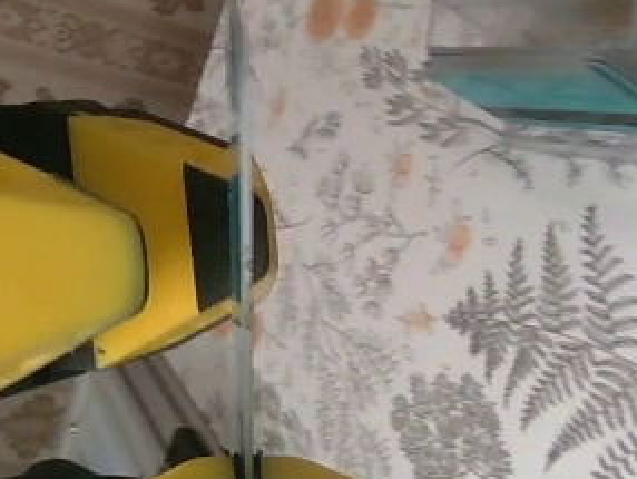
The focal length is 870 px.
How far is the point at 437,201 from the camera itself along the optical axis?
419 millimetres

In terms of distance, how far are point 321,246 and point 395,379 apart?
9.8 centimetres

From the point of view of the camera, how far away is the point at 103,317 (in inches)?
5.20

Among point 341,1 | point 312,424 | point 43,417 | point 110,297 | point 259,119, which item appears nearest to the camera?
point 110,297

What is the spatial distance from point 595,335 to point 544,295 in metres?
0.029

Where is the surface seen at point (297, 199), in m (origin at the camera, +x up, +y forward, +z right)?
(0.024, 0.521, -0.013)

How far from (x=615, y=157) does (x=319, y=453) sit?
8.71 inches

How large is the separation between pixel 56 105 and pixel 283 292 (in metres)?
0.335

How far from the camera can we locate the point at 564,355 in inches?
13.64

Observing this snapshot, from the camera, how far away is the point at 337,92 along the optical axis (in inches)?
19.74

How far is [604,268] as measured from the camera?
0.337 metres

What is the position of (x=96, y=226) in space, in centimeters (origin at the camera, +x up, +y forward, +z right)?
(0.2, 13.0, -3.4)

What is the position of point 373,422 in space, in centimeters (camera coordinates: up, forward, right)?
(-8.8, 43.5, 2.6)

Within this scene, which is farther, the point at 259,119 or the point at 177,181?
the point at 259,119

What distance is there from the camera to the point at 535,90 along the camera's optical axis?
320 millimetres

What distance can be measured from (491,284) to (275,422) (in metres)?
0.178

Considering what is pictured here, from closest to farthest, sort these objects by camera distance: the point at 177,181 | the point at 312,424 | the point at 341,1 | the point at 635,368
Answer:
1. the point at 177,181
2. the point at 635,368
3. the point at 312,424
4. the point at 341,1

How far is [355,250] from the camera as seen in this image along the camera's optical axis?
46.7 cm

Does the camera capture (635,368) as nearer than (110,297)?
No

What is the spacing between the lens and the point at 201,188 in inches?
6.45

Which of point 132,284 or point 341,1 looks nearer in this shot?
point 132,284

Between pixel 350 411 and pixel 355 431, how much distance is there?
0.035ft

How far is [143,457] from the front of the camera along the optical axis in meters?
0.638
